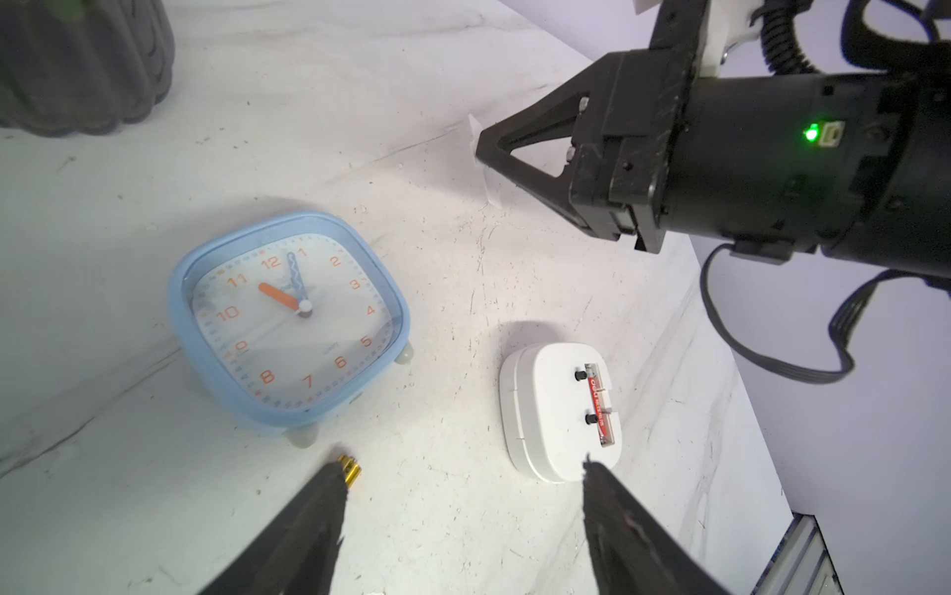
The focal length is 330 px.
(1) how far the white rounded-square plastic alarm from gripper fingers
1: 0.04 meters
2: 0.08 meters
3: 0.15 meters
4: 0.28 meters
Solution: 3
(2) Does the extended centerline of the gripper come within 0.05 meters of the pale blue square plastic clock?
1: Yes
2: No
Solution: 2
